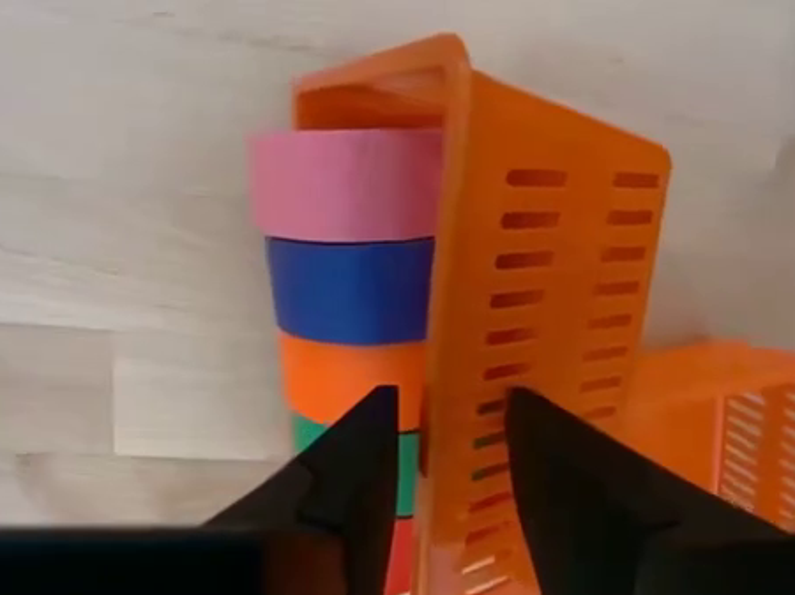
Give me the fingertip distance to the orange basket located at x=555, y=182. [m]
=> 0.046 m from the fingertips.
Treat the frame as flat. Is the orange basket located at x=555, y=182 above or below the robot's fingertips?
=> The orange basket located at x=555, y=182 appears above the robot's fingertips in the frame.
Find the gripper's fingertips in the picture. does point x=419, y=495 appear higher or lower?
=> Point x=419, y=495 is lower in the picture.
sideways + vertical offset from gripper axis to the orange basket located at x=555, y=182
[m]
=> Move 0.016 m to the right and 0.042 m up.
